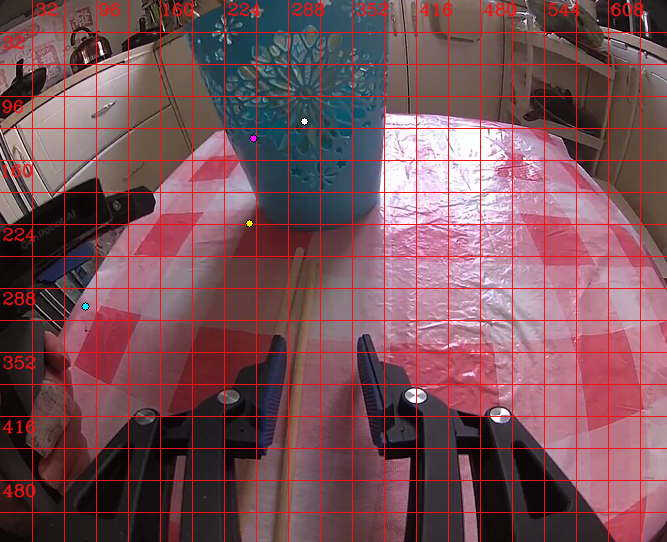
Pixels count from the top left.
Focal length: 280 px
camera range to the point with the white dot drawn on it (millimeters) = 135
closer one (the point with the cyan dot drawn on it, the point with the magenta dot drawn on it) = point with the magenta dot drawn on it
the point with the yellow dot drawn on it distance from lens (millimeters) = 217
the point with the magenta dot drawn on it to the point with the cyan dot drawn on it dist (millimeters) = 200
